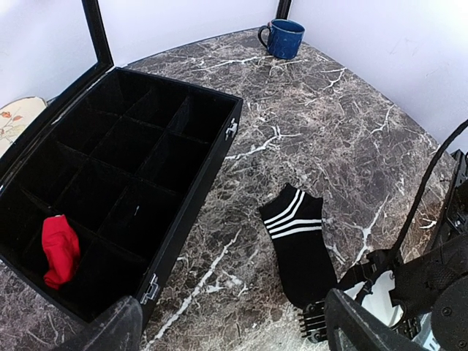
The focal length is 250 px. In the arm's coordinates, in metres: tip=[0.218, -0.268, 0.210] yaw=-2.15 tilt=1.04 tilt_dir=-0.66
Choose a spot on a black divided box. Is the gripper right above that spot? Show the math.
Black divided box: at (147, 186)
Where the gripper would land: (210, 324)
Offset right in the image ~ -0.081 m
Offset up in the image ~ 0.150 m
Image right, in the arm's axes = (cos(yaw), sin(yaw)) = (cos(-2.15), sin(-2.15)) = (-0.547, -0.837)
Image up, in the arm's axes = (-sin(yaw), cos(yaw)) = (0.837, -0.547)
Move = offset right * image right + offset up * image up = -0.081 * (-0.547, -0.837) + 0.150 * (0.837, -0.547) = (0.170, -0.014) m
Goal = tip + move = (0.218, -0.268) + (0.170, -0.014) = (0.388, -0.282) m
Distance to move = sqrt(0.170**2 + (-0.014)**2) = 0.171 m
Lined up (within 0.02 m)? 0.171 >= 0.02, so no
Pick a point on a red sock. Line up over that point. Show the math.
Red sock: at (61, 246)
Where the gripper would land: (210, 324)
Offset right in the image ~ -0.177 m
Offset up in the image ~ 0.065 m
Image right, in the arm's axes = (cos(yaw), sin(yaw)) = (cos(-2.15), sin(-2.15)) = (-0.547, -0.837)
Image up, in the arm's axes = (-sin(yaw), cos(yaw)) = (0.837, -0.547)
Move = offset right * image right + offset up * image up = -0.177 * (-0.547, -0.837) + 0.065 * (0.837, -0.547) = (0.151, 0.113) m
Goal = tip + move = (0.218, -0.268) + (0.151, 0.113) = (0.369, -0.155) m
Distance to move = sqrt(0.151**2 + 0.113**2) = 0.189 m
Lined up already (within 0.02 m)? 0.189 >= 0.02, so no
